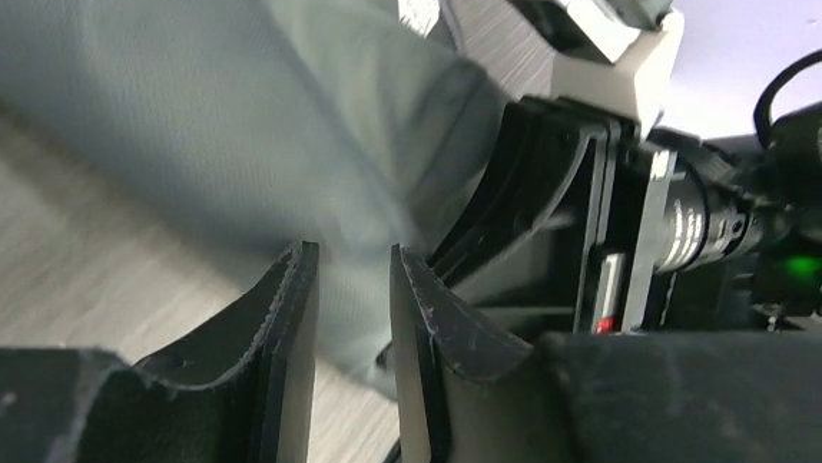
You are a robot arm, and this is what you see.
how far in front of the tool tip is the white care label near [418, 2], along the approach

Around 13.7 cm to go.

